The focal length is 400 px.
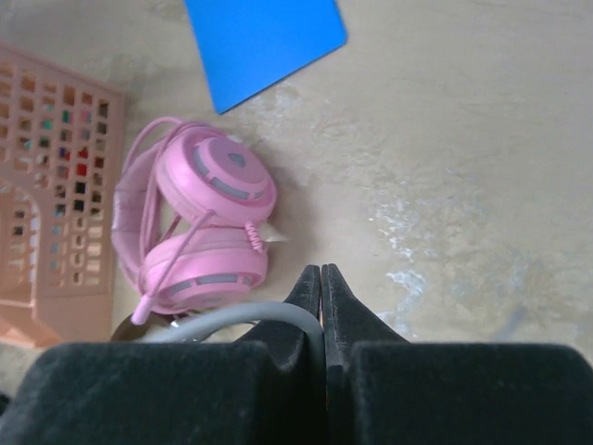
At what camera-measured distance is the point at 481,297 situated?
0.970ft

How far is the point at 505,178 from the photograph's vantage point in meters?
0.295

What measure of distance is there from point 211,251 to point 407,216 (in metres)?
0.160

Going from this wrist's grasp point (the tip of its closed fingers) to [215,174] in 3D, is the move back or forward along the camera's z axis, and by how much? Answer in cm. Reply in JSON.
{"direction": "forward", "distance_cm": 17.6}

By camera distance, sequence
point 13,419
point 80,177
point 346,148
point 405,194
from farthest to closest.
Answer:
point 80,177 > point 346,148 > point 405,194 > point 13,419

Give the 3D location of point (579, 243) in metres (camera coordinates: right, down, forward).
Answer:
(0.199, 0.015, 0.267)

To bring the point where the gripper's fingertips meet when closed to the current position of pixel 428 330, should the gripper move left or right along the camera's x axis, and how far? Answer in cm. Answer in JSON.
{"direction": "right", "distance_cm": 9.6}

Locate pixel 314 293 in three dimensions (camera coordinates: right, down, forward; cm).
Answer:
(0.5, 1.9, 11.0)

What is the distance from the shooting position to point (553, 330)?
0.270m

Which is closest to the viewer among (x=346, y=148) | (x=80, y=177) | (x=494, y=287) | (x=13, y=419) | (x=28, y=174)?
(x=13, y=419)

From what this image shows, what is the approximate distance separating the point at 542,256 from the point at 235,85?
33.1 centimetres

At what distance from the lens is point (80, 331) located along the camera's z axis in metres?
0.466

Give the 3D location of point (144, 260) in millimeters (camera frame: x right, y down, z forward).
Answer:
(-131, 33, 358)

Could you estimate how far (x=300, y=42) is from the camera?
394 millimetres

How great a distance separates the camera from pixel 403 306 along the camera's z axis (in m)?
0.325

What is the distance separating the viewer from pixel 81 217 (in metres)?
0.474

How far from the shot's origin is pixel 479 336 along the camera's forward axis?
29.4 centimetres

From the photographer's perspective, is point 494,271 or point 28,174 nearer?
point 494,271

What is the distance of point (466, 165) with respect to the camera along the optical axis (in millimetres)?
310

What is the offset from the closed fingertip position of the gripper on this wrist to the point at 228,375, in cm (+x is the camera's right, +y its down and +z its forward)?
(-1.5, -0.5, -11.6)

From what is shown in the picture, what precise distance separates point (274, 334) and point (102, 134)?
1.604ft

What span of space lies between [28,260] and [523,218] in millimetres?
536

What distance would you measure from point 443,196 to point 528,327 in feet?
0.382

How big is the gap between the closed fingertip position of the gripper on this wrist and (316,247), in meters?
0.222

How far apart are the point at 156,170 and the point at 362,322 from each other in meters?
0.294

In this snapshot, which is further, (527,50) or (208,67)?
(208,67)

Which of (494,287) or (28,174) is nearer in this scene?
(494,287)
